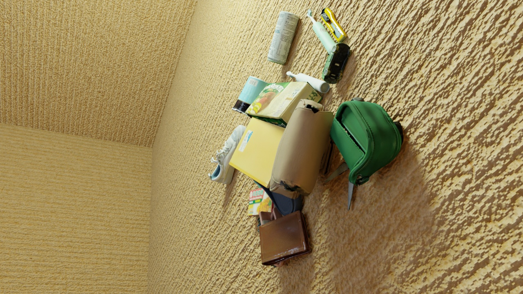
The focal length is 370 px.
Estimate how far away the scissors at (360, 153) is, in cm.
72.7
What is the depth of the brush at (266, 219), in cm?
93.0
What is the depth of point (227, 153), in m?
1.306
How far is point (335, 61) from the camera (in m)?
0.813
